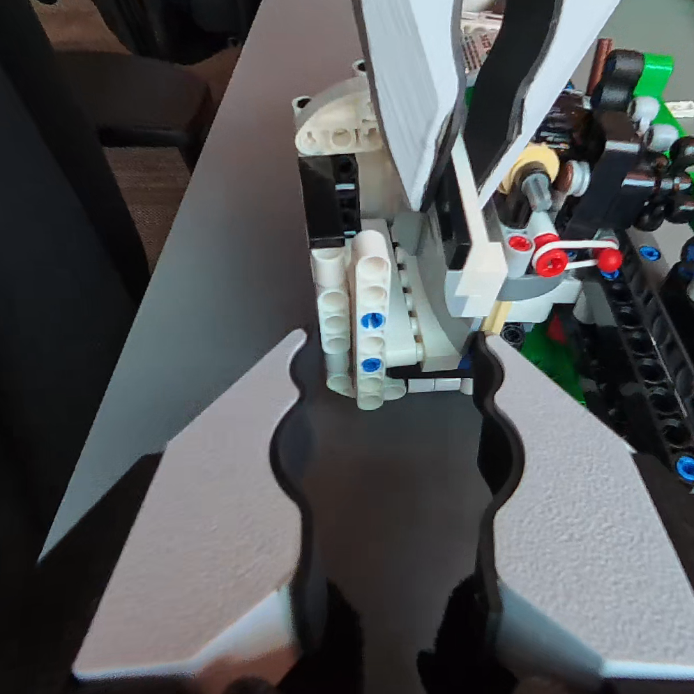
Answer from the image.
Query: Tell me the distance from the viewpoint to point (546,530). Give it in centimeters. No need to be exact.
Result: The scene depth at point (546,530) is 7cm.
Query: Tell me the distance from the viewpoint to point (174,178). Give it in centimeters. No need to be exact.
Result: The scene depth at point (174,178) is 155cm.
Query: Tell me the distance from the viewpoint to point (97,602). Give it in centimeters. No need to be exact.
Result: The scene depth at point (97,602) is 7cm.
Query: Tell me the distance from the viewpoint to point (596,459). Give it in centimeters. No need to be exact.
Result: The scene depth at point (596,459) is 9cm.
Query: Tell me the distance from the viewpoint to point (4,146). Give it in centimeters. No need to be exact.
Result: The scene depth at point (4,146) is 22cm.
